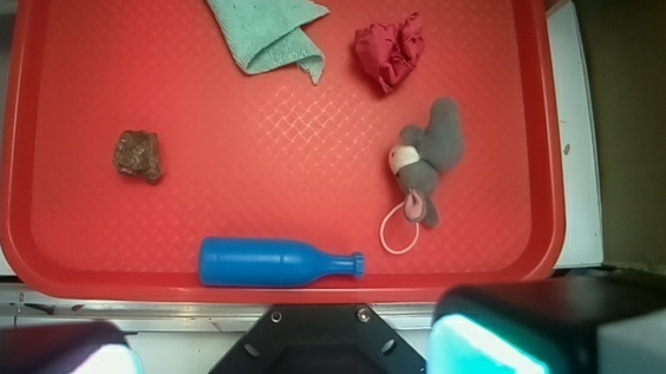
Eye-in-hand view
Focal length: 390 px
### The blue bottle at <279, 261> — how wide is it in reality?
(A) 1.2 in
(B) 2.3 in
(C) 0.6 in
A

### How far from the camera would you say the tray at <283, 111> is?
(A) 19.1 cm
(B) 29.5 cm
B

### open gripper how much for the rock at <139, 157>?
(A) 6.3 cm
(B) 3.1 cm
B

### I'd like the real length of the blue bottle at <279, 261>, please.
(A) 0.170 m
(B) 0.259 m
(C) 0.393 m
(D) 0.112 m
D

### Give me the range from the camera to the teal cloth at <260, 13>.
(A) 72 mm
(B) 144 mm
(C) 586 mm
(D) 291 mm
D

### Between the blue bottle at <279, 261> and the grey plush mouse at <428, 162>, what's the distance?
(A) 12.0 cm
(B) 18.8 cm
A

